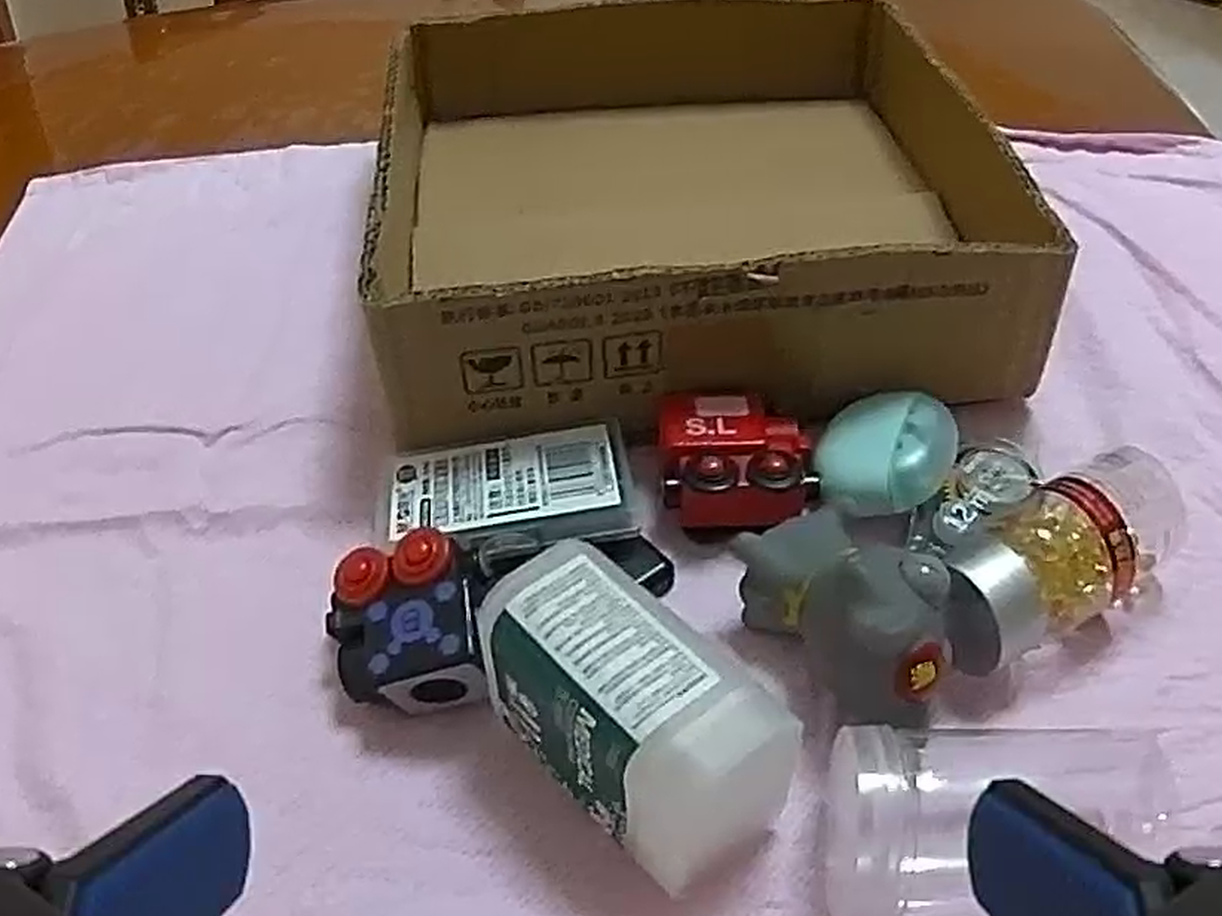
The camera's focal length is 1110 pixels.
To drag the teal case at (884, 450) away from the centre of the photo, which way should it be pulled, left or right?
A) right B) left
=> A) right
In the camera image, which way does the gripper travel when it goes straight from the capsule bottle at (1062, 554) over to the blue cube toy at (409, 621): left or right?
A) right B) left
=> B) left
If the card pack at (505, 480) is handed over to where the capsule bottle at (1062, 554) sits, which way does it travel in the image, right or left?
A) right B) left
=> A) right
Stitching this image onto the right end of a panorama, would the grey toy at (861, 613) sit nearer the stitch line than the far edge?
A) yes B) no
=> B) no
